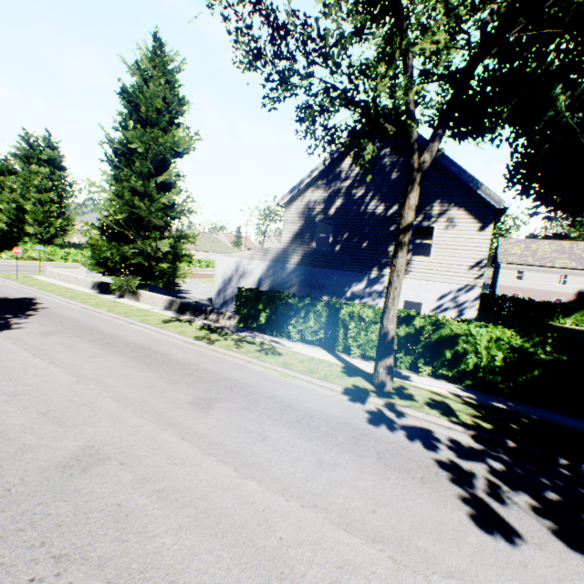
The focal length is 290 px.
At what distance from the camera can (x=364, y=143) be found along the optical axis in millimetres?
8156

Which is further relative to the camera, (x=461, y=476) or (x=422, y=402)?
(x=422, y=402)

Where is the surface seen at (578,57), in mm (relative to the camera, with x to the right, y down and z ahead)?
(12973, -10614, 13242)

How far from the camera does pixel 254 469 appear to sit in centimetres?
522

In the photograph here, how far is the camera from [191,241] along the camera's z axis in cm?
1986

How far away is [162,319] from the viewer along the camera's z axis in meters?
14.6

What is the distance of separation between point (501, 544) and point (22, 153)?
278 feet

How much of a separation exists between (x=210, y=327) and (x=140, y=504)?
10.2 m

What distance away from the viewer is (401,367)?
1105 cm

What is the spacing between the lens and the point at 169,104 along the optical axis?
18.6 m

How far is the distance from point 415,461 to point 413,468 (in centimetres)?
27

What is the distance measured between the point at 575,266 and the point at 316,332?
4876 centimetres

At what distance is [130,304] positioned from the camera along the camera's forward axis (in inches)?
683

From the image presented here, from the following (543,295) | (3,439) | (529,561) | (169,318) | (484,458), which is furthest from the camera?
(543,295)

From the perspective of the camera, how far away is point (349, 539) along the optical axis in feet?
13.4

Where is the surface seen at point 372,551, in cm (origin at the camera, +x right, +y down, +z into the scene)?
(109, 351, 395)

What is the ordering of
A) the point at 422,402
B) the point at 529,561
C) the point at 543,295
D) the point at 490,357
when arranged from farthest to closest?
1. the point at 543,295
2. the point at 490,357
3. the point at 422,402
4. the point at 529,561

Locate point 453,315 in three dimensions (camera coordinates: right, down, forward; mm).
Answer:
(7211, 1036, 13000)

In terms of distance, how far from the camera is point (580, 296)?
41250 millimetres

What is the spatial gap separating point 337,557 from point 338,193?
47.7 ft

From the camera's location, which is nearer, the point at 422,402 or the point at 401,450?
the point at 401,450

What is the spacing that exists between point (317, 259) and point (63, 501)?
13671mm

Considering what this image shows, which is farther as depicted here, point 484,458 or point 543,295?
point 543,295
